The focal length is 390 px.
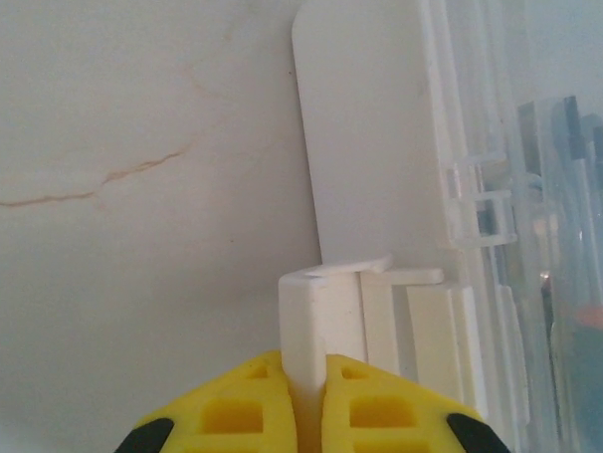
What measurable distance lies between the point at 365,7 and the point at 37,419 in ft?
0.49

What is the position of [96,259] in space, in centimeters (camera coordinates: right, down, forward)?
(-6.0, 1.0, 11.4)

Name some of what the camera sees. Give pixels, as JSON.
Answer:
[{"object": "case", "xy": [542, 190]}]

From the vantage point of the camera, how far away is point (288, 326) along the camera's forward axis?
7.9cm

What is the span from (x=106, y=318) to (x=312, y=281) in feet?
0.24

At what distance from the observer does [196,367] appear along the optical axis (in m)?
0.13

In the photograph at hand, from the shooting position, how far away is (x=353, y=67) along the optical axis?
126 mm

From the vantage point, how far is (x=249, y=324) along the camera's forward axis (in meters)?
0.14

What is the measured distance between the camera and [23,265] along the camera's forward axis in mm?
105

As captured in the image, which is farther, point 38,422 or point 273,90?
point 273,90

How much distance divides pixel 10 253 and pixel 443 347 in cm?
11.7

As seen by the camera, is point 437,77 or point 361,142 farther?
point 361,142

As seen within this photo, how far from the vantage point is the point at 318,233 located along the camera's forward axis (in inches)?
5.92

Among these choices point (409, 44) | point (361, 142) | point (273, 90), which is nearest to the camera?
point (409, 44)

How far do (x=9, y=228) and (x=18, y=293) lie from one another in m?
0.02

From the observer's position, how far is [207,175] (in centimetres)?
13.4

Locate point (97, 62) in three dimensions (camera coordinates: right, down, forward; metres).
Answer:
(-0.062, -0.050, 0.118)

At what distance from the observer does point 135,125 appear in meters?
0.12
